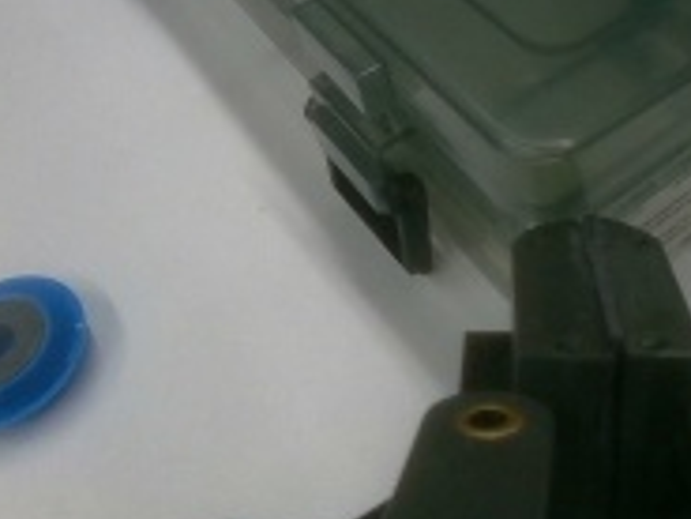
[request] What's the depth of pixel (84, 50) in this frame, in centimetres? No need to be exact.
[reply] 20 cm
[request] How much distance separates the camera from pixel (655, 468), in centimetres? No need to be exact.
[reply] 7 cm
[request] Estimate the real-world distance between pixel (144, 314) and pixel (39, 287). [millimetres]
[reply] 18 mm
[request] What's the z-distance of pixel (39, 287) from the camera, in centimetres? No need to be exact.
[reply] 16 cm
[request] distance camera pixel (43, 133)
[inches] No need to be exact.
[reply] 8 in
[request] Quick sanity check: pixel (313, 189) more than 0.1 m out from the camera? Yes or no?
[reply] yes
